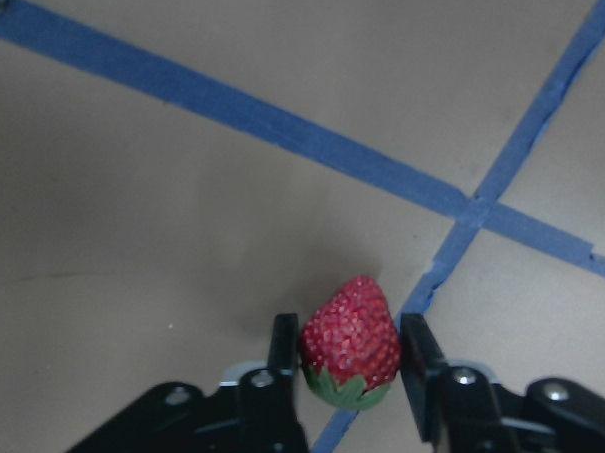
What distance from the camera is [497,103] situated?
0.443 ft

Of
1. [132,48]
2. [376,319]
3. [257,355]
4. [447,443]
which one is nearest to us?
[447,443]

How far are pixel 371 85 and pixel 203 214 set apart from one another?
0.192 ft

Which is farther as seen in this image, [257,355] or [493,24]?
[257,355]

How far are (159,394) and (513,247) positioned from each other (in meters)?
0.123

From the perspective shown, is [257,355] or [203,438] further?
[257,355]

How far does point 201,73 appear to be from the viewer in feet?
0.383

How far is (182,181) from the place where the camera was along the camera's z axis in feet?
0.421

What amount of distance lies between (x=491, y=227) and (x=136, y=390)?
131 millimetres

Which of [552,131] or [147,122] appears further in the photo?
[552,131]

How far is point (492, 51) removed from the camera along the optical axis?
128mm

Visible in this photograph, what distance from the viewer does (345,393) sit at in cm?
13.3

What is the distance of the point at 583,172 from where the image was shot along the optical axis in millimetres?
153

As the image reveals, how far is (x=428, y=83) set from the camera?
12.8 centimetres

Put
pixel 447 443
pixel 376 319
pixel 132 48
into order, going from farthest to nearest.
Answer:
1. pixel 376 319
2. pixel 132 48
3. pixel 447 443

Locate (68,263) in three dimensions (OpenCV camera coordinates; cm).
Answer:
(-6.5, 1.0, 13.3)

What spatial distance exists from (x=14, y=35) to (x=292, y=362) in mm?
101

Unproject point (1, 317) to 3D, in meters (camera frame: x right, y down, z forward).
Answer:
(-0.086, 0.026, 0.136)

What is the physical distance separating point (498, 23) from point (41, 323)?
0.155m

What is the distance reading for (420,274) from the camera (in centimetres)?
15.8

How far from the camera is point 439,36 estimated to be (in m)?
0.123

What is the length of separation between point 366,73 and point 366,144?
20 millimetres

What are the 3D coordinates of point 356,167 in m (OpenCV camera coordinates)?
(0.016, -0.017, 0.136)
